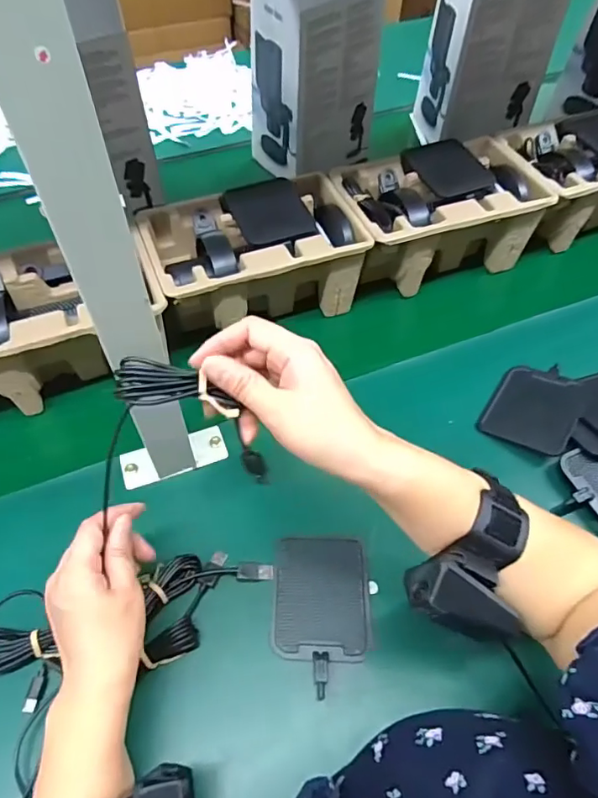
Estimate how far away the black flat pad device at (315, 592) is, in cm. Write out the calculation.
Endpoints: (333, 537), (333, 660)
Real size ≈ 10.2 cm
Size in the image = 660 - 537 = 123 px
Focal length ≈ 520 px
Distance = focal length * real size / size in the image = 520 * 10.2 / 123 = 43.1 cm
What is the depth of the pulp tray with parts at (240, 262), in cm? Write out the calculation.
Endpoints: (157, 280), (370, 232)
Real size ≈ 25.3 cm
Size in the image = sqrt((370 - 157)^2 + (280 - 232)^2) = 218 px
Distance = focal length * real size / size in the image = 520 * 25.3 / 218 = 60.3 cm
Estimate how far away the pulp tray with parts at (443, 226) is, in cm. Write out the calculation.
Endpoints: (368, 254), (557, 202)
Real size ≈ 24.4 cm
Size in the image = sqrt((557 - 368)^2 + (254 - 202)^2) = 196 px
Distance = focal length * real size / size in the image = 520 * 24.4 / 196 = 64.7 cm
